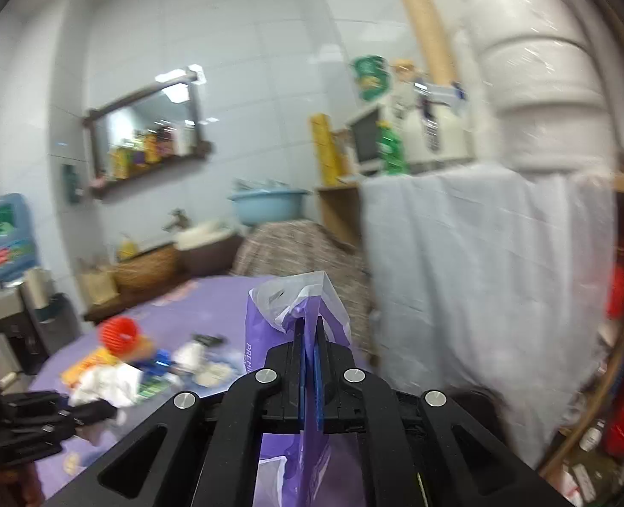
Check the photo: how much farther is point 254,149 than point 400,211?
Approx. 0.670 metres
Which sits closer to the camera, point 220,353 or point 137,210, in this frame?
Point 220,353
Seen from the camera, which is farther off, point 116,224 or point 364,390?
Point 116,224
